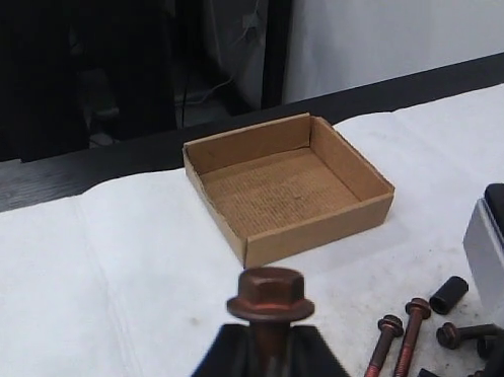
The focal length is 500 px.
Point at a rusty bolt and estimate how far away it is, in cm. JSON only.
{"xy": [450, 334], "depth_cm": 38.4}
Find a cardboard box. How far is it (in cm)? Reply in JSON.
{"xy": [285, 187], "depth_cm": 52.3}
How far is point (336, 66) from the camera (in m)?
1.325
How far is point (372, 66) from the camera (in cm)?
120.0
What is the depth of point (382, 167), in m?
0.555
